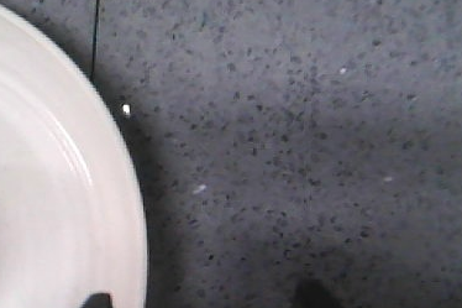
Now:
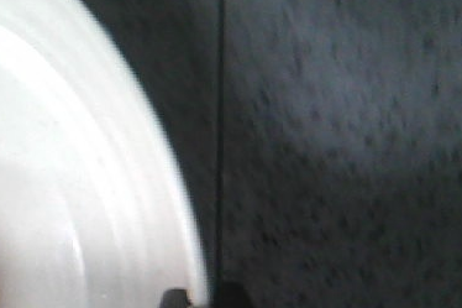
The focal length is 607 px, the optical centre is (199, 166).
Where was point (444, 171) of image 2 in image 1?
[244, 146]
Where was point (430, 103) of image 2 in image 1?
[235, 101]
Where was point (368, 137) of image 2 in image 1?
[194, 123]
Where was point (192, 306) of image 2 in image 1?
on the gripper
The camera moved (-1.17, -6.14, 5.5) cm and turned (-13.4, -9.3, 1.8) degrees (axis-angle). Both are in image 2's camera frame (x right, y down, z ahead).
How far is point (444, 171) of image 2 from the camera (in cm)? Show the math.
Same point in image 1: (244, 146)
Lens distortion: small
With the camera's turn undone = (244, 146) rotated by (13.4, 9.3, -1.8) degrees = (346, -6)
Shift in y = -6 - 171 = -177 px
Pixels from centre = -6 - 166 = -172 px
Depth = (focal length * move down - pixels from centre * move ahead) / shift = (607 * (-6.14) - (-172) * 5.5) / (-177) = (-3726.98 - (-946)) / (-177) = -2780.98 / (-177) = 15.7 cm
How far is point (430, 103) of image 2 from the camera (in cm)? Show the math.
Same point in image 1: (235, 101)
Lens distortion: small
With the camera's turn undone = (235, 101) rotated by (13.4, 9.3, -1.8) degrees = (336, -56)
Shift in y = -56 - 103 = -159 px
Pixels from centre = -56 - 166 = -222 px
Depth = (focal length * move down - pixels from centre * move ahead) / shift = (607 * (-6.14) - (-222) * 5.5) / (-159) = (-3726.98 - (-1221)) / (-159) = -2505.98 / (-159) = 15.8 cm
